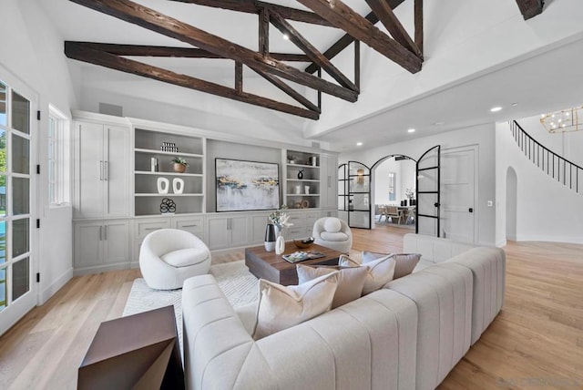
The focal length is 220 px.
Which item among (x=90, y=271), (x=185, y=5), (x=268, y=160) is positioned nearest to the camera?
(x=185, y=5)

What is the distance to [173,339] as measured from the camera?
107 cm

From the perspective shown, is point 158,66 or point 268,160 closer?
point 158,66

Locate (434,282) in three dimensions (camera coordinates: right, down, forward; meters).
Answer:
(0.88, 0.54, 1.39)

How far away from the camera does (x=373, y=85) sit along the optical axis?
4.03 m

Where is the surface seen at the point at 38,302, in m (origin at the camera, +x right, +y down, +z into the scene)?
(-2.78, 1.19, 2.47)

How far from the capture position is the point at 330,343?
33.7 inches

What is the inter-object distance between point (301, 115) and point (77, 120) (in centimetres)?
391

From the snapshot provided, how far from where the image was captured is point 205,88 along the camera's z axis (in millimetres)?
3938

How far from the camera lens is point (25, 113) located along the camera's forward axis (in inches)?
90.0

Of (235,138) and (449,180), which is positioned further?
(449,180)

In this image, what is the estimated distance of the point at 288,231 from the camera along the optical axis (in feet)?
17.8

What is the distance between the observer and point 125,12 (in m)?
2.25

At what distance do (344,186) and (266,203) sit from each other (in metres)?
4.36

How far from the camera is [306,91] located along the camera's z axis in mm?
5887

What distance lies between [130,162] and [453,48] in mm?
4966

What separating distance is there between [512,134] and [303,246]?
661 centimetres

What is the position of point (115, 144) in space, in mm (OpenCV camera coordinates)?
(-2792, -801, 3561)

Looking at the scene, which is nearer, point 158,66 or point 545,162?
point 158,66

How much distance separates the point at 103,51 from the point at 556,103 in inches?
280

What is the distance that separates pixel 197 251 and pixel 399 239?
517 cm

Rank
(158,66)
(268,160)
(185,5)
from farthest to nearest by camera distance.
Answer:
1. (268,160)
2. (158,66)
3. (185,5)

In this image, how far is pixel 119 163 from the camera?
3590 millimetres
